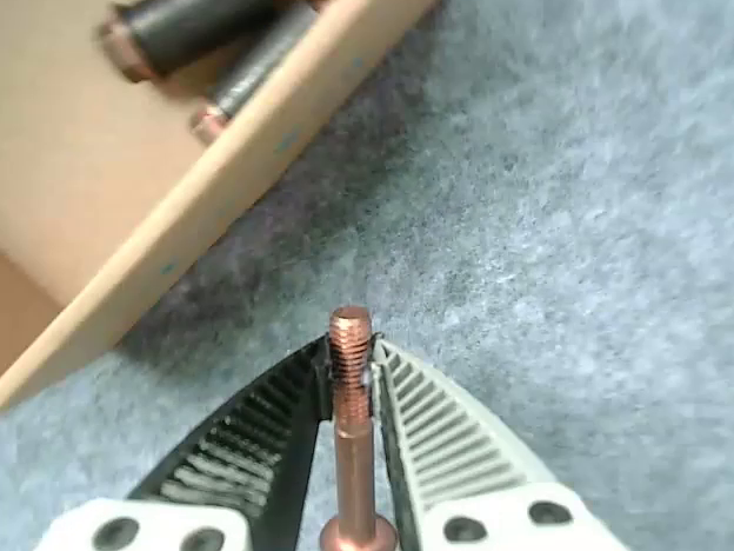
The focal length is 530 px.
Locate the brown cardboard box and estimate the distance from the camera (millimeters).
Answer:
[226,192], 120 millimeters

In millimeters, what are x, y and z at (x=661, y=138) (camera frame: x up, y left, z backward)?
(37, -80, -144)

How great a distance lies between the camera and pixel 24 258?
0.164 meters

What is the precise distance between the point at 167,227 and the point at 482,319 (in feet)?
0.305

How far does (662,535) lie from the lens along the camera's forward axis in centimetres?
16.5

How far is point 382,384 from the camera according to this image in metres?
0.113

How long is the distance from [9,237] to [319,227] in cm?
9.5

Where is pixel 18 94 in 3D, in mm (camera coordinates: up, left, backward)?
(53, 102, -155)

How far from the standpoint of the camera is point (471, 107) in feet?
0.480

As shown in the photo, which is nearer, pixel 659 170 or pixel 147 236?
pixel 147 236

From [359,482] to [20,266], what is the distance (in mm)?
122

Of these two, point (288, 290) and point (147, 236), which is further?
point (288, 290)

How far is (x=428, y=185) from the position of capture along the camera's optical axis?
15.2 cm

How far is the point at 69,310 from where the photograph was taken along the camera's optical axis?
11.2 centimetres

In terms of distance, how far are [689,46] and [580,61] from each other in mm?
28

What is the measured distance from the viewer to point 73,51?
0.151m

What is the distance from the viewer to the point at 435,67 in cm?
14.5

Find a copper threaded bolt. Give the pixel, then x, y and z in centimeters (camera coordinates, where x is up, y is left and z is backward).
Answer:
(354, 440), at (-3.8, 0.3, -12.1)

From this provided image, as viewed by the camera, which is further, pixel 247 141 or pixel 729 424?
pixel 729 424
